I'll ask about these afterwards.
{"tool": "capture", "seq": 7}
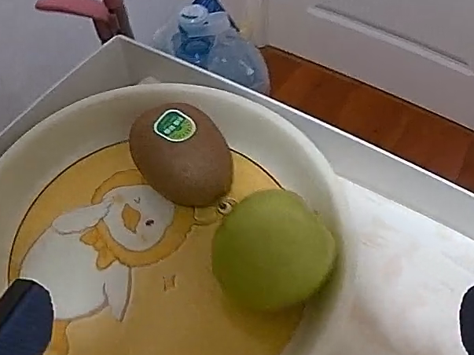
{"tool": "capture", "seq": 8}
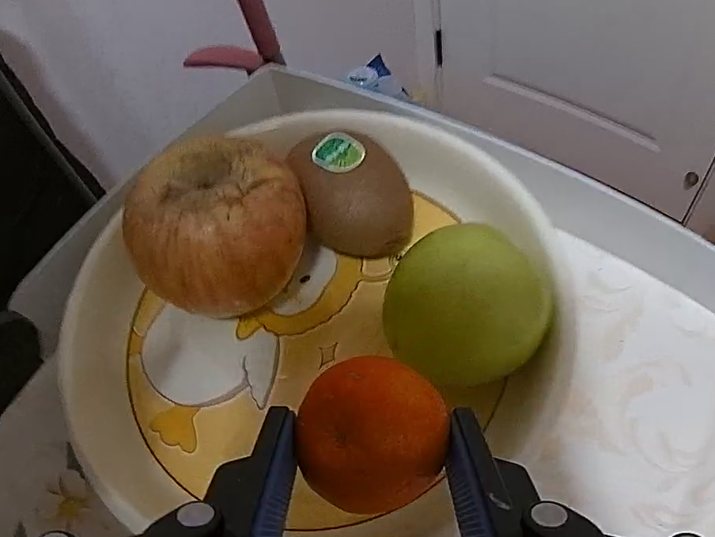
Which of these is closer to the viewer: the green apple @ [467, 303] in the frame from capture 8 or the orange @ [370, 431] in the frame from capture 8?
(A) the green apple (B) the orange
(B) the orange
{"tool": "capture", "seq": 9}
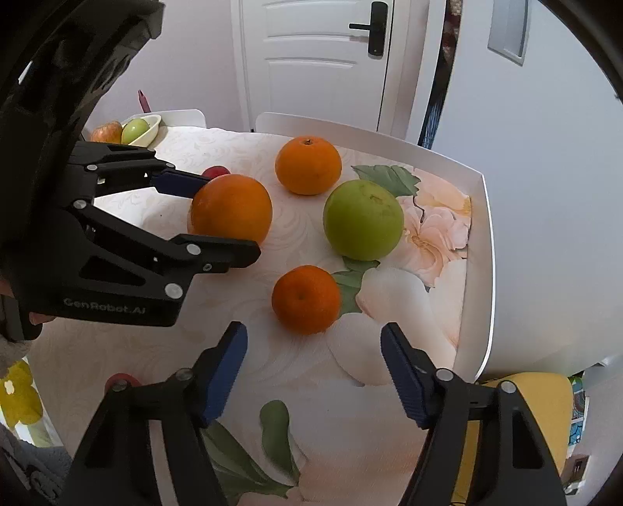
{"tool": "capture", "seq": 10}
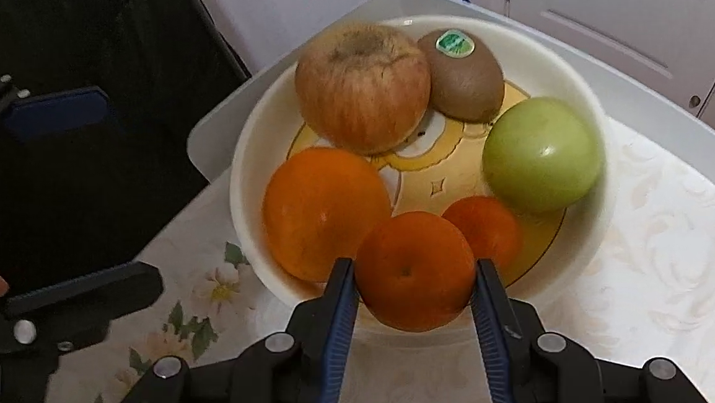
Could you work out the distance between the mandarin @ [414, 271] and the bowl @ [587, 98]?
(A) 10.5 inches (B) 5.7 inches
(B) 5.7 inches
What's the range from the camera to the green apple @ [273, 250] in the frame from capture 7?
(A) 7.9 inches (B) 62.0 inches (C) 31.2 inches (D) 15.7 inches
(A) 7.9 inches
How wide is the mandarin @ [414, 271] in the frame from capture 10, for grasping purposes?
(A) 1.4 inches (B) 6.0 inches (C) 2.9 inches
(A) 1.4 inches
